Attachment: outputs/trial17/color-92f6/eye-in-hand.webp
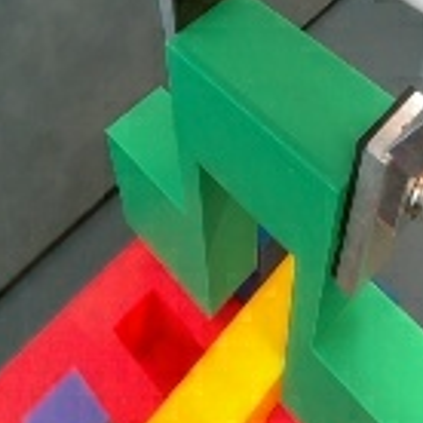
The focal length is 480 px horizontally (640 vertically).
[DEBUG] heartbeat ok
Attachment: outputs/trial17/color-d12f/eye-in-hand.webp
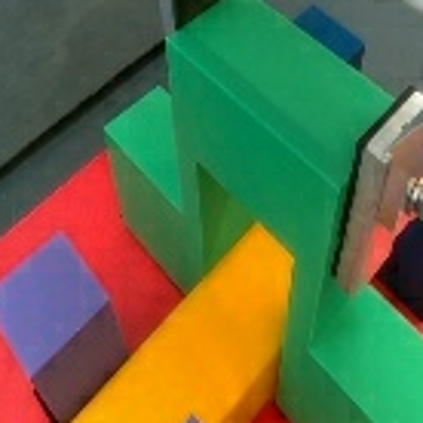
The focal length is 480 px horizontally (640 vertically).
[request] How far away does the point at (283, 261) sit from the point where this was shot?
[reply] about 18.8 cm
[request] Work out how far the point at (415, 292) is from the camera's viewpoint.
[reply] about 19.6 cm
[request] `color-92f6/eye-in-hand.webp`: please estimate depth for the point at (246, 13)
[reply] about 15.8 cm
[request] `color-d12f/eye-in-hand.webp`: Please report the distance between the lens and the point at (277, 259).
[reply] about 18.9 cm
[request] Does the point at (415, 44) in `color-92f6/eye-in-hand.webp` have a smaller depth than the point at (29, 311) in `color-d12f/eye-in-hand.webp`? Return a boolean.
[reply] false
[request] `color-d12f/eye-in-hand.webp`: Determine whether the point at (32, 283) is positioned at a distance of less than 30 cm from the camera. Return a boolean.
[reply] true
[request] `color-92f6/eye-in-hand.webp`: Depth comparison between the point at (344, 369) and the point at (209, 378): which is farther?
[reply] the point at (209, 378)
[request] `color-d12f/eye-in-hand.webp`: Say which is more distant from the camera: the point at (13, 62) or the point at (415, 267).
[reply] the point at (13, 62)
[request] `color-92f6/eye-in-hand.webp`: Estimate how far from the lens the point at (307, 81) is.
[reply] about 14.0 cm
